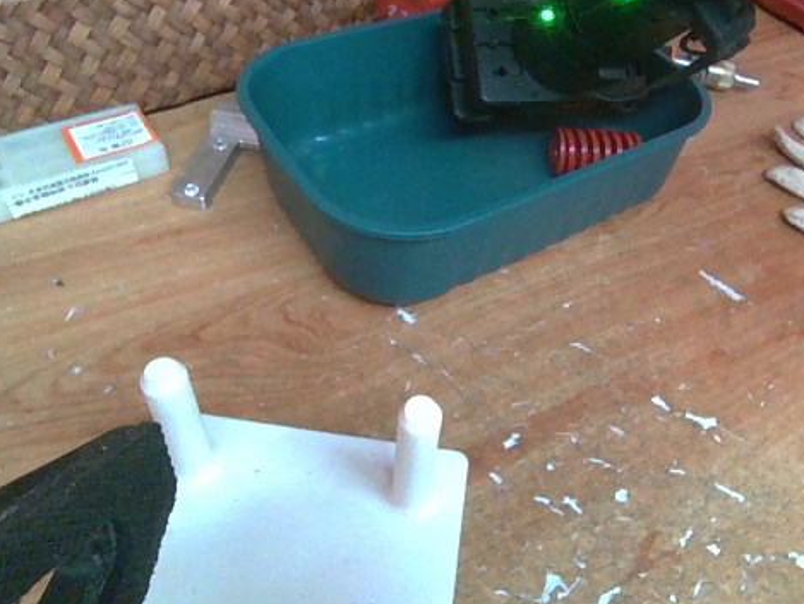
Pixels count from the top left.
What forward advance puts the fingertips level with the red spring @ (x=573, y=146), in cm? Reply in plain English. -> That'd be 29.7 centimetres.
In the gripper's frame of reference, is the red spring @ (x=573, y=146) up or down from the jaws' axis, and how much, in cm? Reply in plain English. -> It's 5.8 centimetres down in the gripper's frame.
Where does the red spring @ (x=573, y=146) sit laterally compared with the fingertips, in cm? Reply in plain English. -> 4.7 centimetres right, more or less.
